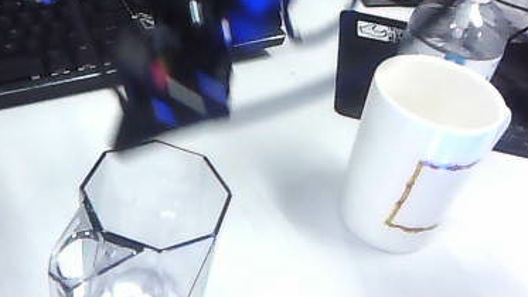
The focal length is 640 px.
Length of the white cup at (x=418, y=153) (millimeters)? approximately 140 mm
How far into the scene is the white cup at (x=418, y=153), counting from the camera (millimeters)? approximately 401 mm
